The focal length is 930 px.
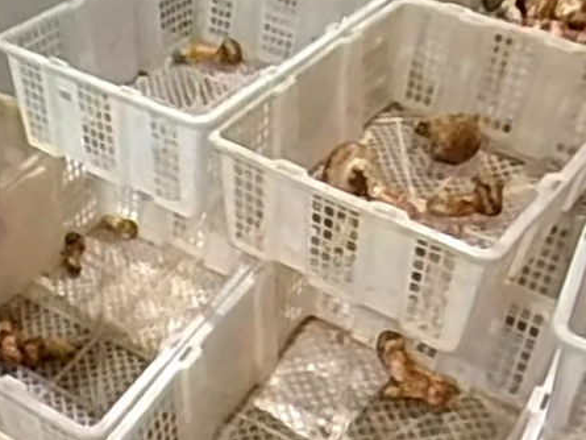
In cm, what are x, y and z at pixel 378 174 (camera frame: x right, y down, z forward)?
(10.9, -6.0, 124.5)

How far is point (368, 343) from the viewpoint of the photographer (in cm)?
128.8

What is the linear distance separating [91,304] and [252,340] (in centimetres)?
25.9

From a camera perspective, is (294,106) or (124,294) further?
(124,294)

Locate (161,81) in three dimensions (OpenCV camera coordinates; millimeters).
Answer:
(-210, -222, 1466)

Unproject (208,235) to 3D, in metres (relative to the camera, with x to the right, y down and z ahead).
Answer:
(-0.123, 0.022, 1.351)

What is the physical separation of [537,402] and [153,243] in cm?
60.7

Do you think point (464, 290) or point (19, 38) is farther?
point (19, 38)

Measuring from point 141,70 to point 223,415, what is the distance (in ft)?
1.896

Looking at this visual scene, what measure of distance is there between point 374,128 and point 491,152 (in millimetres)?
163

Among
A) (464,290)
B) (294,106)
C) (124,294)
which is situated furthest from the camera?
(124,294)

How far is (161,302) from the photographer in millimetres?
1308

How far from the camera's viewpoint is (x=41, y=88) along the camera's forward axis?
3.831 ft

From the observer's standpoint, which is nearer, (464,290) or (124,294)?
(464,290)

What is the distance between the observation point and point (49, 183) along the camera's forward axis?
1.258 metres

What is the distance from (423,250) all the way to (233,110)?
0.950 feet

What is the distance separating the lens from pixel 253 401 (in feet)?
3.954

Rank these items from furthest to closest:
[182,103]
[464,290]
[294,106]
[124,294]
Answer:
[182,103], [124,294], [294,106], [464,290]

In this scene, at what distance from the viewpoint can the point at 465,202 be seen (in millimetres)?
1243

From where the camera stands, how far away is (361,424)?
1183 mm

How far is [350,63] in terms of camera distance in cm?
128.1

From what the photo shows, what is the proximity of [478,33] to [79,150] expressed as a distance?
572mm

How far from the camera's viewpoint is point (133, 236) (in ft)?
4.601
